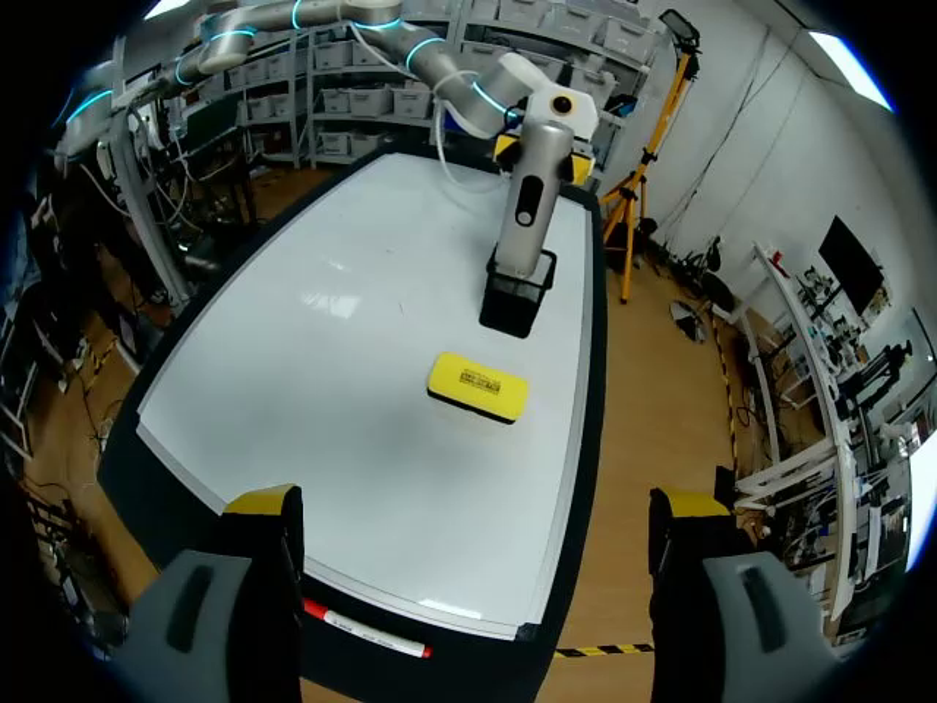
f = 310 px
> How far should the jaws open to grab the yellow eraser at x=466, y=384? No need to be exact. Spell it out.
fifty-three millimetres
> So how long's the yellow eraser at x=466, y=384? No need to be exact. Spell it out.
one hundred nine millimetres
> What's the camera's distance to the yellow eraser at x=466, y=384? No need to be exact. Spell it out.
three hundred forty-one millimetres
